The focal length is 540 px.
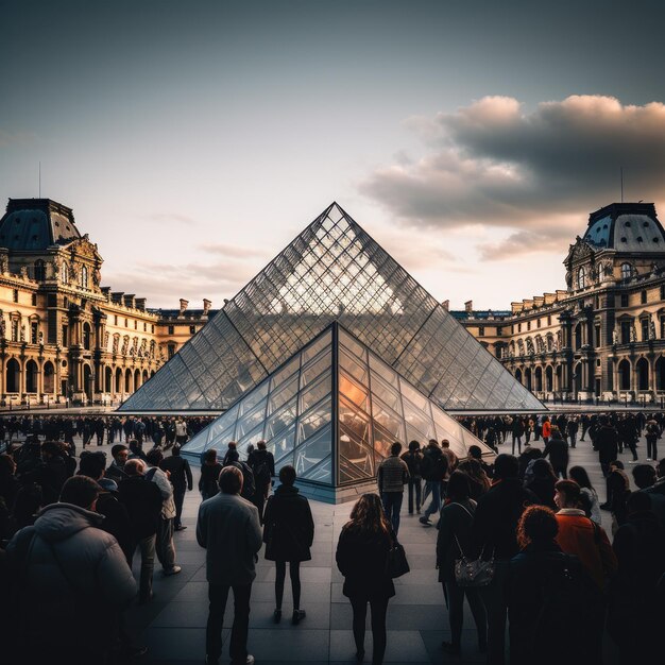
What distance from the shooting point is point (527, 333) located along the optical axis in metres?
76.2

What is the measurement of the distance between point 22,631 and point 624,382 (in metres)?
61.3

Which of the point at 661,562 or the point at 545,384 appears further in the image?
the point at 545,384

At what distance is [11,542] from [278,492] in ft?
7.67

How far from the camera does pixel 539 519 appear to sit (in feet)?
9.07

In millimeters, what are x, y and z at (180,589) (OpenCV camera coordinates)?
(-1511, 2543, 5332)

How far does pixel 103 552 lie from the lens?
99.2 inches

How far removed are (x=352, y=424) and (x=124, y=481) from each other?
247 inches

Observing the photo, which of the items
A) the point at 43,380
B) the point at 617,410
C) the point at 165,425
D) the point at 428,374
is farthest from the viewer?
the point at 43,380

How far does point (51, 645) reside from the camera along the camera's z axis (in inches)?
95.3

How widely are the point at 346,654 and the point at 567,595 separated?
82.8 inches

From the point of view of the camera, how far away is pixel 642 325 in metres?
53.8

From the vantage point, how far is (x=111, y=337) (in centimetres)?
6656

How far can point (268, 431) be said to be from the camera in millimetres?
11703

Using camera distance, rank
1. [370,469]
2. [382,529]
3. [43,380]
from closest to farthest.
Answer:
[382,529] → [370,469] → [43,380]

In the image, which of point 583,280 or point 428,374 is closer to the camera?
point 428,374

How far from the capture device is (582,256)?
61.4 m

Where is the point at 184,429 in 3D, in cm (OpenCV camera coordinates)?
(-472, 309, 1712)

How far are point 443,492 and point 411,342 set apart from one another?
52.6ft

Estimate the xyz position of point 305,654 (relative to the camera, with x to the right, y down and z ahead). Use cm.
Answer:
(-20, 239, 398)

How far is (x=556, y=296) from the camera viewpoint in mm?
70312

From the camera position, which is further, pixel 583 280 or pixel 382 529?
pixel 583 280

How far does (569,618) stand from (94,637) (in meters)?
2.23
